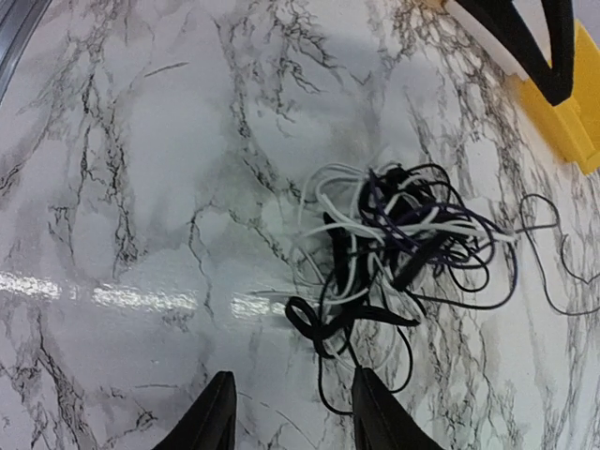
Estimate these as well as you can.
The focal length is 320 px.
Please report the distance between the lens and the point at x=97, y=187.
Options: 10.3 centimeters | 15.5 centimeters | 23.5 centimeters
15.5 centimeters
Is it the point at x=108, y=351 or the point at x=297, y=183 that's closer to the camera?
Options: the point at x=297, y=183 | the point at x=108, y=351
the point at x=108, y=351
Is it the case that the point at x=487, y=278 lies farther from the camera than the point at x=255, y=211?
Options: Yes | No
Yes
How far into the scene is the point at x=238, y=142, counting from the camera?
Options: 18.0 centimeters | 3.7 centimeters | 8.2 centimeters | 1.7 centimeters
18.0 centimeters
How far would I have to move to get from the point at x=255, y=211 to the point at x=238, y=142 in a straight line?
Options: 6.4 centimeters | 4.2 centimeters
4.2 centimeters
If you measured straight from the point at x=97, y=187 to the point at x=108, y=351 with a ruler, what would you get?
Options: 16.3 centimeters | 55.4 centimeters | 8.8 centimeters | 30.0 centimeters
8.8 centimeters
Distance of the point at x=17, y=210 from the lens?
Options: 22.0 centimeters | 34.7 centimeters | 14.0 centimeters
14.0 centimeters
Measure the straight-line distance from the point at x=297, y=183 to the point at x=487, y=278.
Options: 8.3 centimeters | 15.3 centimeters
15.3 centimeters
